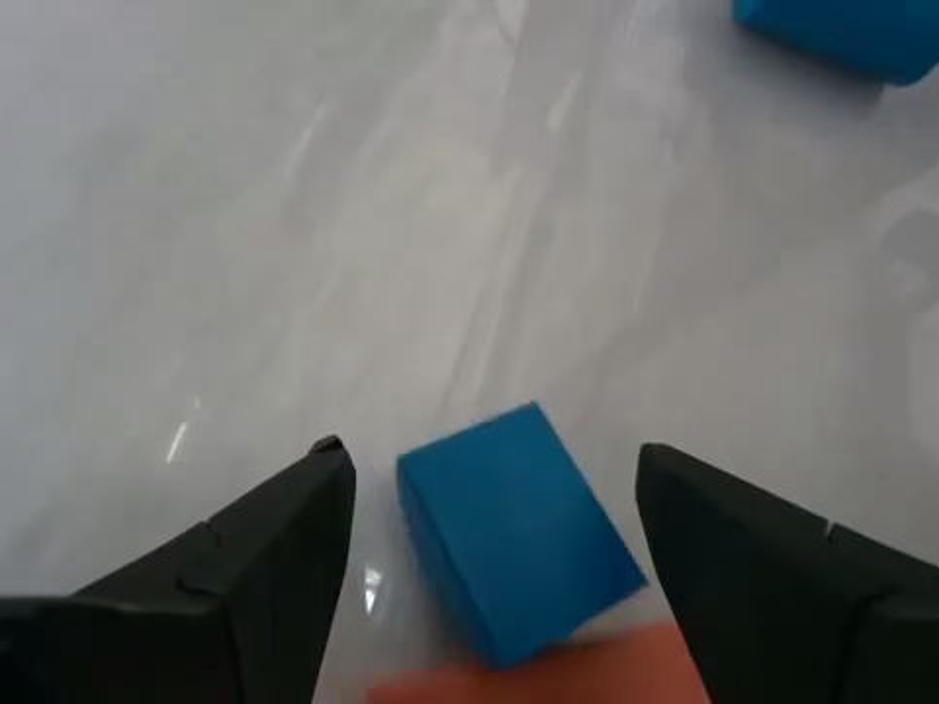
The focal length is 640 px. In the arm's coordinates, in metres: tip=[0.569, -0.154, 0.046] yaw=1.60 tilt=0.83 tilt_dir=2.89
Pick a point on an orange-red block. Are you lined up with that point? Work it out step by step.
Orange-red block: pixel (564, 671)
Where the gripper would land if it went straight down: (494, 472)
Gap right in the picture ≈ 0.018 m
Gap up in the picture ≈ -0.033 m
Picture right, in the arm's axes = (cos(yaw), sin(yaw)) = (cos(1.60), sin(1.60)) = (-0.029, 1.000)
Picture up, in the arm's axes = (-sin(yaw), cos(yaw)) = (-1.000, -0.029)
Move = gap right × picture right + gap up × picture up = 0.018 × (-0.029, 1.000) + (-0.033) × (-1.000, -0.029) = (0.032, 0.019) m
New position = tip + move = (0.569, -0.154) + (0.032, 0.019) = (0.601, -0.135) m
Distance to move = √(0.032² + 0.019²) = 0.037 m
Lined up (within 0.02 m)? 0.037 ≥ 0.02, so no
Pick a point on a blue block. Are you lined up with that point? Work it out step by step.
Blue block: pixel (517, 532)
Where the gripper would land if it went straight down: (494, 472)
Gap right in the picture ≈ 0.004 m
Gap up in the picture ≈ -0.010 m
Picture right, in the arm's axes = (cos(yaw), sin(yaw)) = (cos(1.60), sin(1.60)) = (-0.029, 1.000)
Picture up, in the arm's axes = (-sin(yaw), cos(yaw)) = (-1.000, -0.029)
Move = gap right × picture right + gap up × picture up = 0.004 × (-0.029, 1.000) + (-0.010) × (-1.000, -0.029) = (0.010, 0.004) m
New position = tip + move = (0.569, -0.154) + (0.010, 0.004) = (0.579, -0.150) m
Distance to move = √(0.010² + 0.004²) = 0.011 m
Lined up (within 0.02 m)? 0.011 < 0.02, so yes
